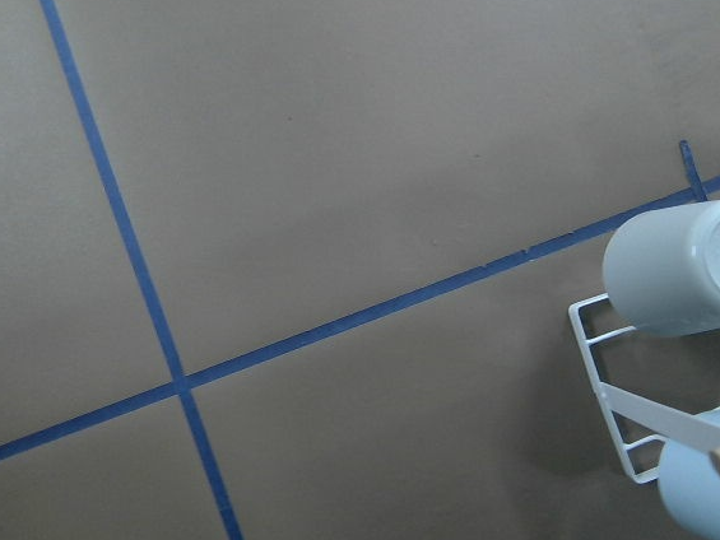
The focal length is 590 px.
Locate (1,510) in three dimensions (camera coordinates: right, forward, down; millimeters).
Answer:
(-258, 432, 174)

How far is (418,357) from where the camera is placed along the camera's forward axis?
16.89 inches

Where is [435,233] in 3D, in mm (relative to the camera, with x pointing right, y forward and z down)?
(55, 432, -27)

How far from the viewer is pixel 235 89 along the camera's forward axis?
439mm

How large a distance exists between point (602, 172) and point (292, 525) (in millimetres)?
341

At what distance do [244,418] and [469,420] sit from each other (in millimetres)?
163

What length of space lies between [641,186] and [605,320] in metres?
0.10

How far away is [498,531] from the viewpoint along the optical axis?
0.42 m

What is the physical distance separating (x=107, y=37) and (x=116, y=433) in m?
0.29

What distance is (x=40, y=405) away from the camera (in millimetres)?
435

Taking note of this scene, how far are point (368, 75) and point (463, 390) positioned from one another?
241mm

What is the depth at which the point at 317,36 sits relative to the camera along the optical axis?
439mm

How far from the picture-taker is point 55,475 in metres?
0.43

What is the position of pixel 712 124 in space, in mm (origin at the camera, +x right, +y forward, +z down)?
(260, 429, -108)

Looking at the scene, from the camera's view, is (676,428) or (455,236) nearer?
(676,428)

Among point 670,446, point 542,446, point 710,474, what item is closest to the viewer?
point 710,474

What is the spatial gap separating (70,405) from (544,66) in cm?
42.5

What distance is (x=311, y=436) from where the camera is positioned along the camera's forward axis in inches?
16.90

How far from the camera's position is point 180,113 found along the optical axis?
0.44 metres

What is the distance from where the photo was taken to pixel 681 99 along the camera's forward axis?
1.413 ft

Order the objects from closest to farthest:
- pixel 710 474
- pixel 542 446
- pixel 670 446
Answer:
pixel 710 474
pixel 670 446
pixel 542 446

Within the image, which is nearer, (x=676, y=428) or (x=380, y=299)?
(x=676, y=428)

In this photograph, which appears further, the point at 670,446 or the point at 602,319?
the point at 602,319
